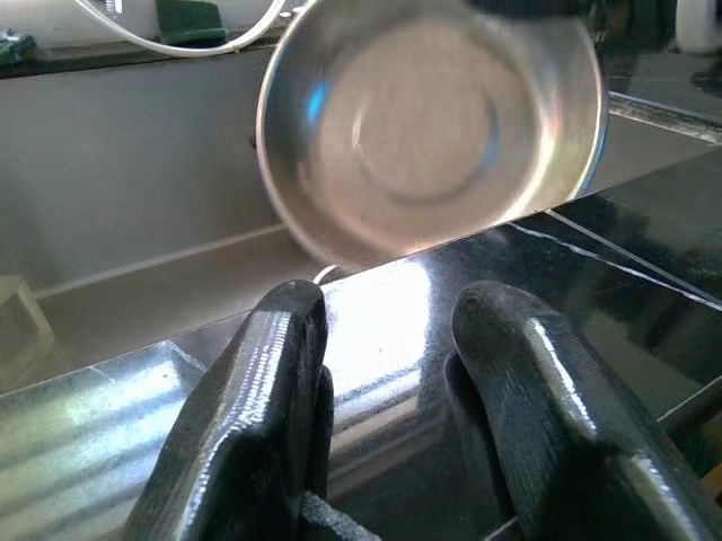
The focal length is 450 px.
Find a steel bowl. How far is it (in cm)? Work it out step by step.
Location: (424, 123)
Edge pixels: (257, 135), (602, 135)
Span in the image = 602 − 257 = 345 px
Physical span ≈ 19.0 cm
Depth = focal length × physical span / span in the image = 450 × 19.0 / 345 = 24.8 cm
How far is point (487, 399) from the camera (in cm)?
8.5
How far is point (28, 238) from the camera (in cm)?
46.8
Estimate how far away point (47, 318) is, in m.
0.477
